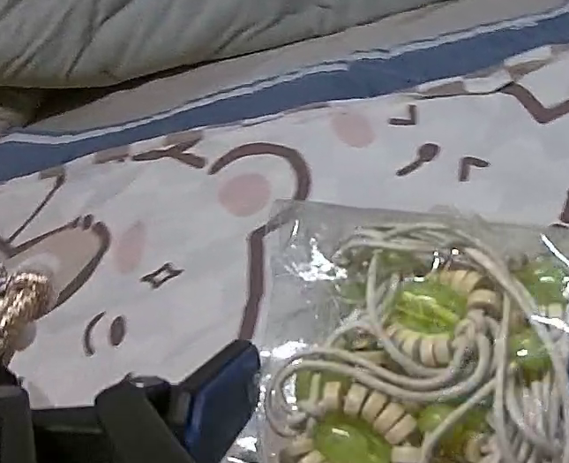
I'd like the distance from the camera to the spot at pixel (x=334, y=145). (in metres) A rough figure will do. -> Measured from the camera, the spot at pixel (x=334, y=145) is 0.53 metres away.
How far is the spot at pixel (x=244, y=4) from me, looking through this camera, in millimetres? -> The camera sees the spot at pixel (x=244, y=4) at a depth of 712 millimetres.
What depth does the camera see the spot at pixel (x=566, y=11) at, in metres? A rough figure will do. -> Along the camera's viewing axis, the spot at pixel (x=566, y=11) is 0.56 metres out.
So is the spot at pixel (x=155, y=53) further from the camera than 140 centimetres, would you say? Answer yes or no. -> No
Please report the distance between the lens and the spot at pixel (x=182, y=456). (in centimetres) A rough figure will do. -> The spot at pixel (x=182, y=456) has a depth from the camera of 8 centimetres.
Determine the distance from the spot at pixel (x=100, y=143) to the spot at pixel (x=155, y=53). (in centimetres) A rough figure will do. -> From the spot at pixel (x=100, y=143) to the spot at pixel (x=155, y=53) it is 14 centimetres.
